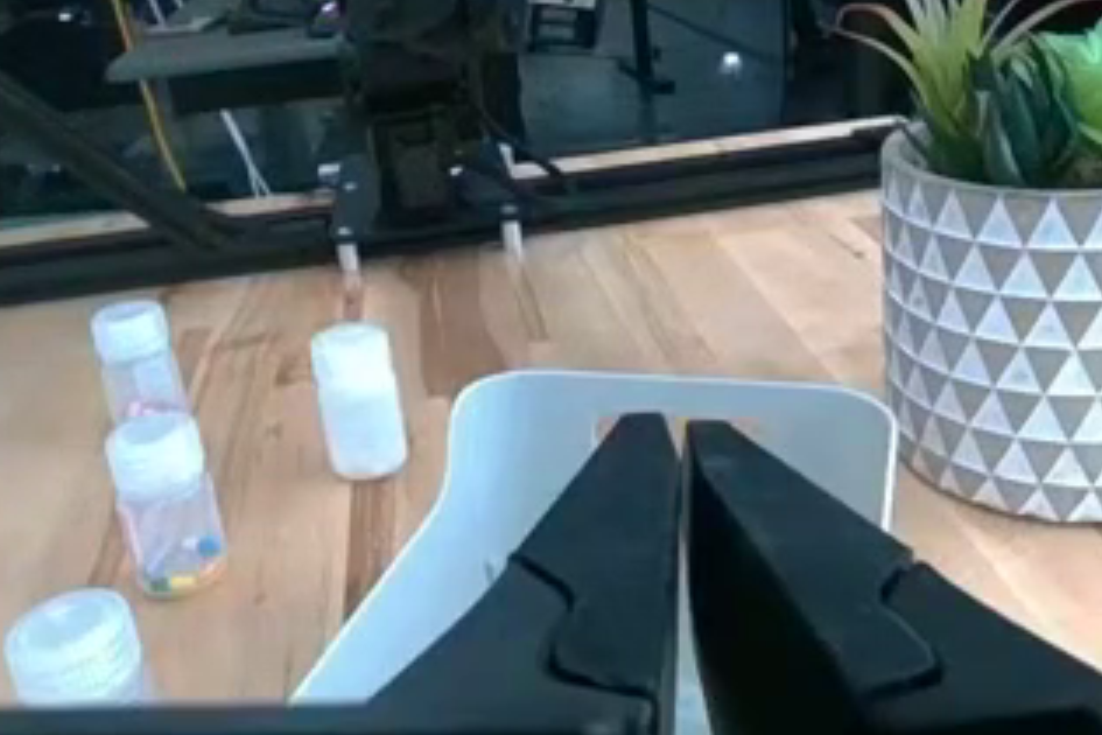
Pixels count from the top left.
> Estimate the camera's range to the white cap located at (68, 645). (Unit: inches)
11.8 in
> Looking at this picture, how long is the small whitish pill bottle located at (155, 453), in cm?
6.7 cm
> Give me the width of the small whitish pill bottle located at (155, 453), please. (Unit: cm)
3.3 cm
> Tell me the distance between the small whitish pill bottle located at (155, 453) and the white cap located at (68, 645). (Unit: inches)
4.4 in
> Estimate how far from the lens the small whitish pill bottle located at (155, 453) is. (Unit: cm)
40.6 cm
